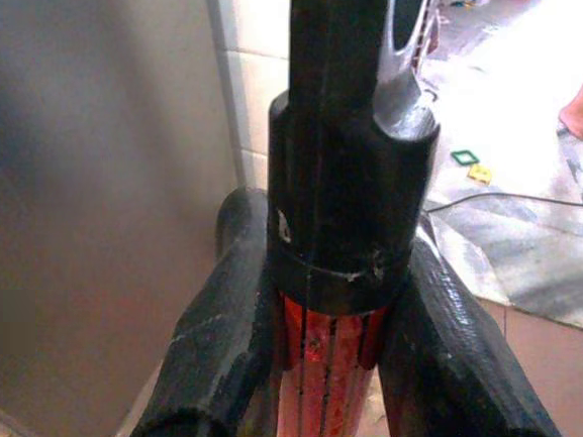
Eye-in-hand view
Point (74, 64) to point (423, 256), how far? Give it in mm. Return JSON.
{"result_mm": 501}
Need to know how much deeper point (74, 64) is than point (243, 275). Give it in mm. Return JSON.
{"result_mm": 389}
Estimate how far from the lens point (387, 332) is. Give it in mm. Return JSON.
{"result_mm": 74}
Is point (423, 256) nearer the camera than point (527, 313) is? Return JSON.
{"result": true}
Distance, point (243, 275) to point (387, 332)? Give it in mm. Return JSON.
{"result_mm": 28}
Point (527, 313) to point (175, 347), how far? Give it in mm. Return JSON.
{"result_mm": 1046}
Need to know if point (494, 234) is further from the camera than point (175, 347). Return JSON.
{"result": true}
